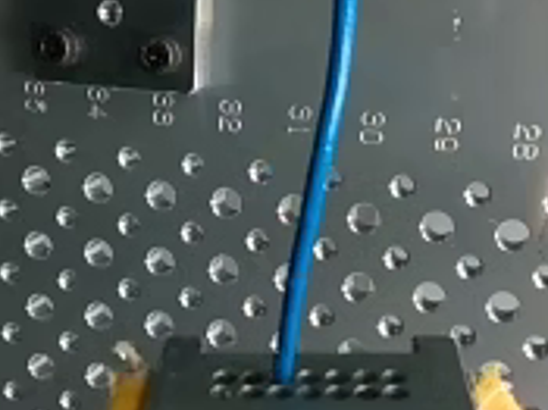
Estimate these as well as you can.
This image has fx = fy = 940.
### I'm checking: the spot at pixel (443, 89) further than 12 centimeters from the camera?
Yes.

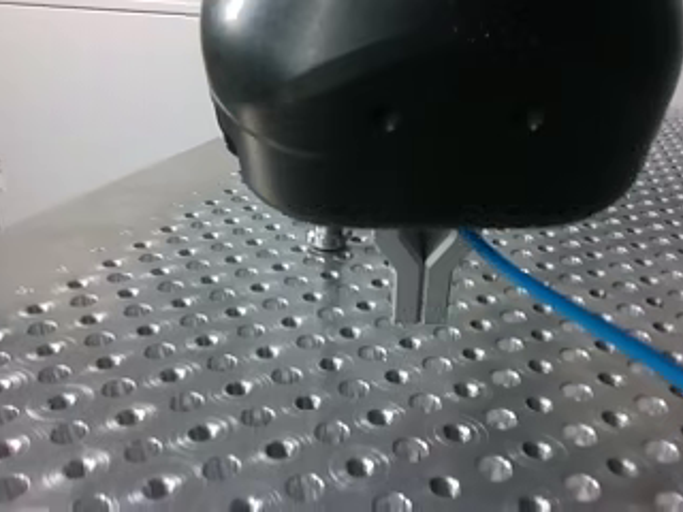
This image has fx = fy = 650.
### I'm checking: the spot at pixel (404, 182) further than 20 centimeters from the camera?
No.

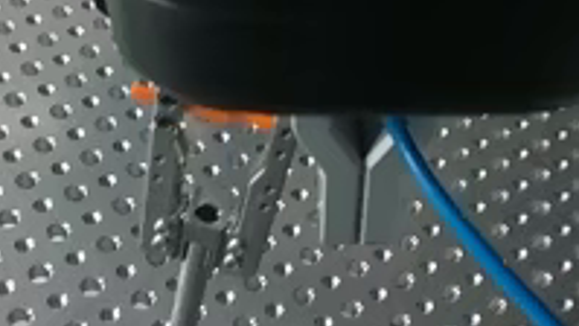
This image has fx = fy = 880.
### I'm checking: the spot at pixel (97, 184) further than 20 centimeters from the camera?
Yes.

